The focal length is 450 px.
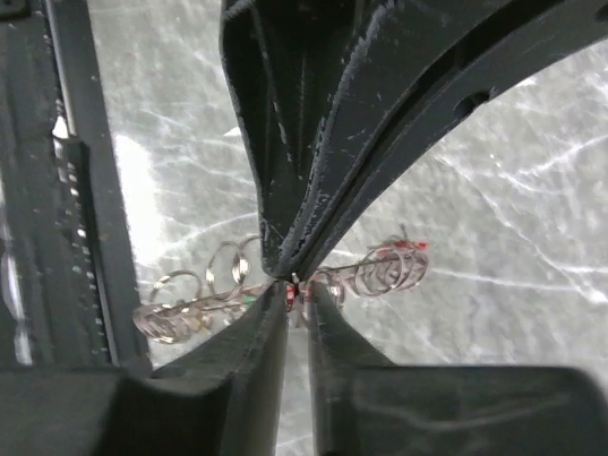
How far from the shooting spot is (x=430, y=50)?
82mm

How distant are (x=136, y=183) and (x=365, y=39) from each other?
0.371m

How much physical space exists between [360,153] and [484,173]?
37.7cm

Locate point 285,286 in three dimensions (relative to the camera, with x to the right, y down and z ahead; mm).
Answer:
(-6, 19, 146)

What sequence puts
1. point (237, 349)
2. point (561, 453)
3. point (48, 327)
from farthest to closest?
point (48, 327)
point (237, 349)
point (561, 453)

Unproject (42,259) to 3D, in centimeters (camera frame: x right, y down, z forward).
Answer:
(-23.0, 2.8, 39.2)

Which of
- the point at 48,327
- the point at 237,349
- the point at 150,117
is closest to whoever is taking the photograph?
the point at 237,349

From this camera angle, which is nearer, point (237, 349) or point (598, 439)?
point (598, 439)

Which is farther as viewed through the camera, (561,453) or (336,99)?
(336,99)

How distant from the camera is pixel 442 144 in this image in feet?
1.455

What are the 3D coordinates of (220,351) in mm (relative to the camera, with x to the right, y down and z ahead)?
(-17, 25, 88)

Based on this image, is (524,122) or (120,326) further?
(524,122)

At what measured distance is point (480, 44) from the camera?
85 millimetres

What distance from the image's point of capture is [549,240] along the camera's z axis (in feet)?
1.442

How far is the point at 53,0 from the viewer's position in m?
0.432

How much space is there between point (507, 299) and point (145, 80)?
1.335 ft

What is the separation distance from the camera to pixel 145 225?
0.406 metres

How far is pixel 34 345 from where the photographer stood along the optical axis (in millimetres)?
379

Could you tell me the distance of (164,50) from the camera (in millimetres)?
432

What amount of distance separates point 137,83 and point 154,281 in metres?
0.188

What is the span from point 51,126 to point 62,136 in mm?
14

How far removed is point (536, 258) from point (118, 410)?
470 mm

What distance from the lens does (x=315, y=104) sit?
117 mm
